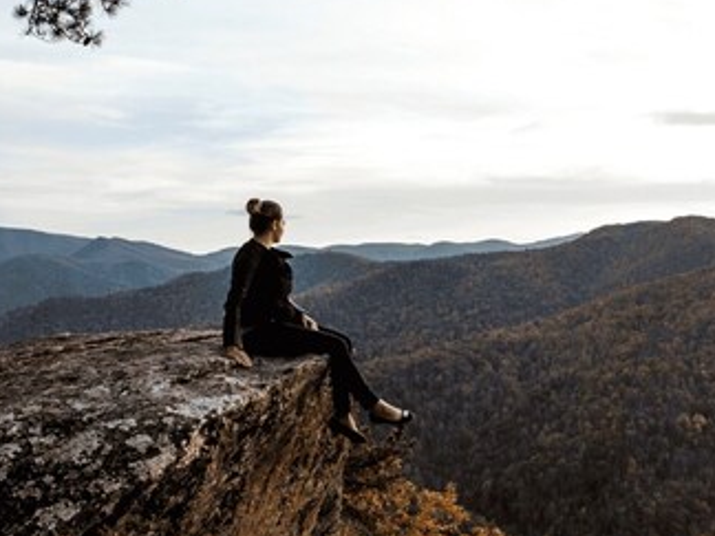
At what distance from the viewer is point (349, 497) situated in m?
15.7

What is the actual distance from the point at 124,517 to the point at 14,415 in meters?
1.13

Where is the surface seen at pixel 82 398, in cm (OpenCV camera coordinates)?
(-186, 83, 600)

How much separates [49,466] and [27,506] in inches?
11.3

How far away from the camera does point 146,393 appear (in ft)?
20.0

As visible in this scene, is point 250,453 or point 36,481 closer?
point 36,481

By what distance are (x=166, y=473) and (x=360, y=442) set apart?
278 centimetres

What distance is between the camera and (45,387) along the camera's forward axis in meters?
6.29

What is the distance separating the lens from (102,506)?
5.04 metres

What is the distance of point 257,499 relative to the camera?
259 inches

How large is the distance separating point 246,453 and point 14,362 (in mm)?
2395

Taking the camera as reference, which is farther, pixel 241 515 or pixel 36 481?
pixel 241 515

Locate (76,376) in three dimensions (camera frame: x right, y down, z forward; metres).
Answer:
(-2.09, 0.74, 6.57)

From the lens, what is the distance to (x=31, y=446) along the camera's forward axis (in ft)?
17.4

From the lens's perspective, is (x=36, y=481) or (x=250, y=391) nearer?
(x=36, y=481)

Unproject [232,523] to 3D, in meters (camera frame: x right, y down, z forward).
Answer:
(-0.83, 1.77, 6.23)

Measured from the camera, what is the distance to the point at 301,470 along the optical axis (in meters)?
7.31

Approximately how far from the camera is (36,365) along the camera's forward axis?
281 inches

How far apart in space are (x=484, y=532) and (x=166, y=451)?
9.22 m

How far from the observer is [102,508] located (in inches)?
198

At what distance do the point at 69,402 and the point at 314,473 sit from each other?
2.52 meters
